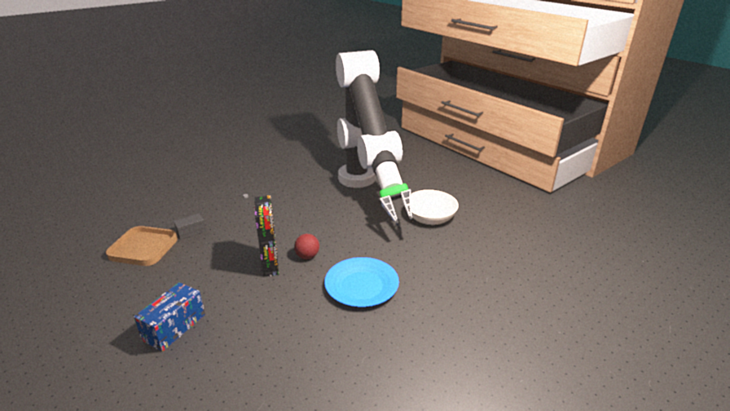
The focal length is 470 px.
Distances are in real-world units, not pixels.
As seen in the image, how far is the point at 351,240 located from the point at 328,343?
0.38m

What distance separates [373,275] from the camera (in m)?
1.20

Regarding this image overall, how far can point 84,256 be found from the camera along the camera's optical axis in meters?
1.27

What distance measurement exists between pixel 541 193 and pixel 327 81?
1438 mm

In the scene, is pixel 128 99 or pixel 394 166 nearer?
pixel 394 166

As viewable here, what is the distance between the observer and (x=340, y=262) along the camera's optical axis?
48.06 inches

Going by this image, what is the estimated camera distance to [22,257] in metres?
1.27

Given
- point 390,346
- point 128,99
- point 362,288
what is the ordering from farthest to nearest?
point 128,99 → point 362,288 → point 390,346

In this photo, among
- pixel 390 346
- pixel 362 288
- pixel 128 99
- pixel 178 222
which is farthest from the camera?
pixel 128 99

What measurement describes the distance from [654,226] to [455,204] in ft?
1.93

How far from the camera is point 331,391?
0.92 metres

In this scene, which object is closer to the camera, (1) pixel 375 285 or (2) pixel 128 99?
(1) pixel 375 285

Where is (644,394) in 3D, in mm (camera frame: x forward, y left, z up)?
(909, -534, -361)

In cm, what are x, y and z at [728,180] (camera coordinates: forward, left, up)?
(163.6, -125.3, 8.6)

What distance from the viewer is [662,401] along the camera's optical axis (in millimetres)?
896

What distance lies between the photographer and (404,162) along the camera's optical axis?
5.747ft

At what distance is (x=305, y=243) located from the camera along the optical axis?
1.22 m

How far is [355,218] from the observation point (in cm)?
142.9

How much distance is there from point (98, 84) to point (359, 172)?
70.52 inches

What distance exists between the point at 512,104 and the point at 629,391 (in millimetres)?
893

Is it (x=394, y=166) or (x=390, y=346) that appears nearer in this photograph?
(x=390, y=346)

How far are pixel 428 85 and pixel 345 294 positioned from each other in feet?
3.08

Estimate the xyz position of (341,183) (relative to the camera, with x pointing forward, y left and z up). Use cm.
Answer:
(160.6, 7.9, 7.6)
